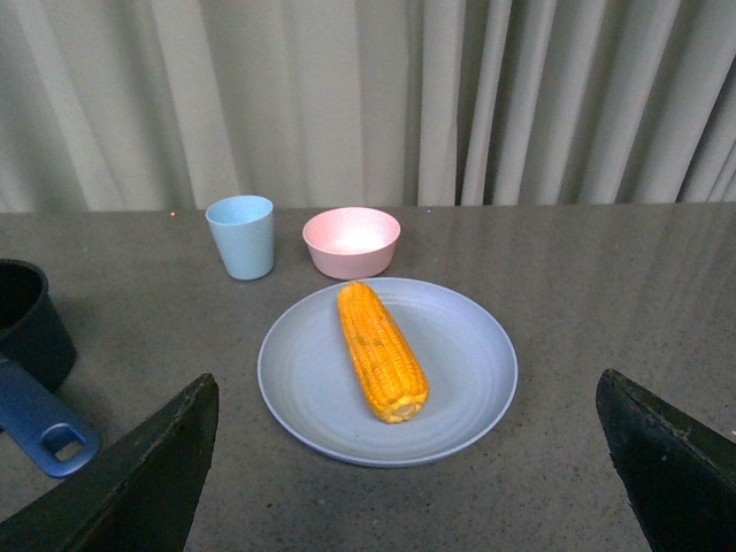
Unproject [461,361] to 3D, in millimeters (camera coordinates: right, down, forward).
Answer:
(86, 74, 421)

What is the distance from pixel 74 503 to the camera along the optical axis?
63mm

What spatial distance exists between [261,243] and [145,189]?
30.4 centimetres

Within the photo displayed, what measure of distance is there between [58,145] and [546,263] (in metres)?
0.72

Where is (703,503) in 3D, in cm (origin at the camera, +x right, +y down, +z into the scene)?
(5.3, 3.5, 7.2)

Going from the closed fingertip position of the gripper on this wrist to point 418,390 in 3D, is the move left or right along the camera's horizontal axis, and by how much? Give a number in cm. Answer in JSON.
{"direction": "right", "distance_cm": 3.0}

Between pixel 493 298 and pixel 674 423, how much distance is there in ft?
1.47

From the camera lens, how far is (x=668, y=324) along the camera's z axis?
1.566 ft

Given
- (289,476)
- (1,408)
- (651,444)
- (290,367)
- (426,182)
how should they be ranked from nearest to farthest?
(651,444), (1,408), (289,476), (290,367), (426,182)

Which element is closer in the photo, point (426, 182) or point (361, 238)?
point (361, 238)

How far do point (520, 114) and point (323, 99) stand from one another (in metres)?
0.27

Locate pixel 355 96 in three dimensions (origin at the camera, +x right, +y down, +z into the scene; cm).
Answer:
(-1.7, -24.7, 60.9)

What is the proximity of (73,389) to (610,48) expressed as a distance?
29.81 inches

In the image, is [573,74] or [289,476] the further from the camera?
[573,74]

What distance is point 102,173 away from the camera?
689 millimetres

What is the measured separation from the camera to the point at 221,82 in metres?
0.61

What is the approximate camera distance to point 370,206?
2.362 feet

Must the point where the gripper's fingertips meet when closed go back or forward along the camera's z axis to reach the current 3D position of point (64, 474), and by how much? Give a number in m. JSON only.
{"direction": "forward", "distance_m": 0.142}

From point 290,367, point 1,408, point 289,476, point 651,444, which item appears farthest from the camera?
point 290,367

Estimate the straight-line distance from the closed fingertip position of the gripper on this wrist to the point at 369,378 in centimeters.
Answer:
26.8

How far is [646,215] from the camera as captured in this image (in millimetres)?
692

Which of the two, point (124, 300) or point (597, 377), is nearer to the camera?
point (597, 377)

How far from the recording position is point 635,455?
0.283 feet

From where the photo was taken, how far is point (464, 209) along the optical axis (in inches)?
27.96

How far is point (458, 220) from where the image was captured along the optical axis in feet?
2.24

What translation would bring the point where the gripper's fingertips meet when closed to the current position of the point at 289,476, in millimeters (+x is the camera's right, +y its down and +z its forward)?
(-66, 121, 234)

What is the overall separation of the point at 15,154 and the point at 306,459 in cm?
66.7
